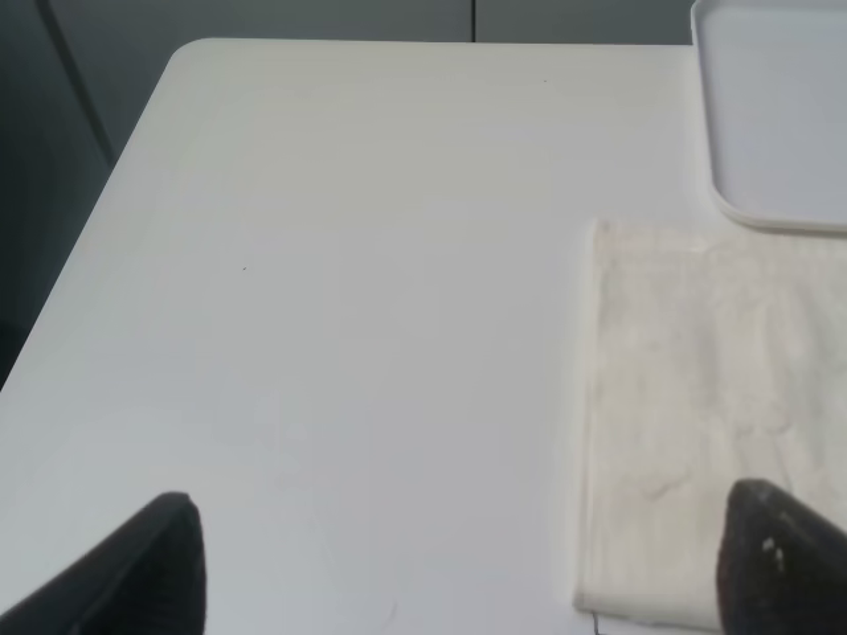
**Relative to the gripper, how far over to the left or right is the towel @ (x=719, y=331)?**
Best guess: 16.8 cm right.

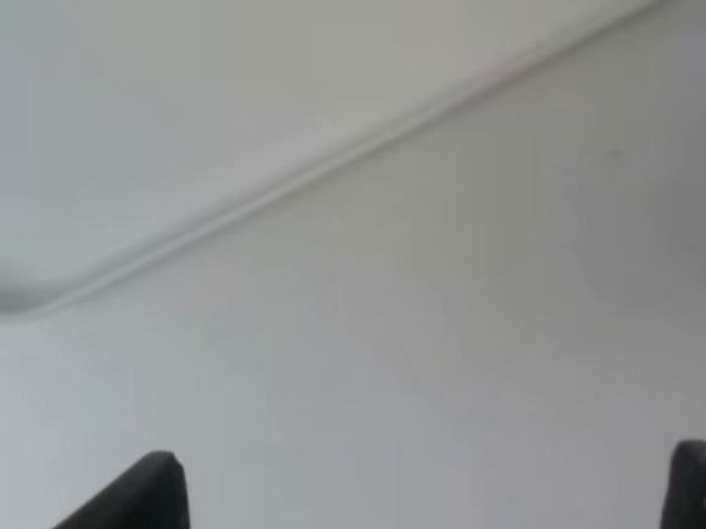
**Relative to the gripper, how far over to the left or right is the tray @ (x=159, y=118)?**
Best guess: 7.0 cm left.

